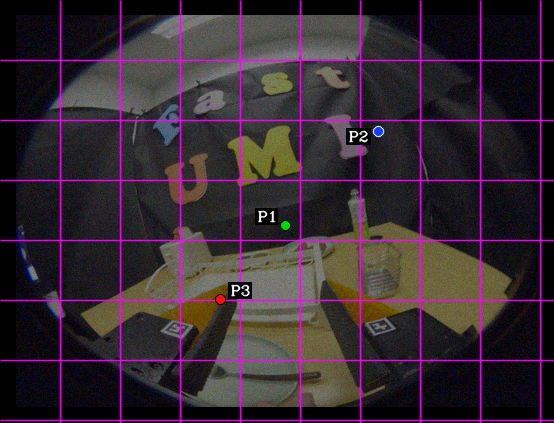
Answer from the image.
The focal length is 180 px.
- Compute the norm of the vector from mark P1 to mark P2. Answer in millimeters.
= 833
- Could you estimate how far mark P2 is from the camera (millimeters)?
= 787
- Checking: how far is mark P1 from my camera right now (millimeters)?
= 889
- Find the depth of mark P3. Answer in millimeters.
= 114
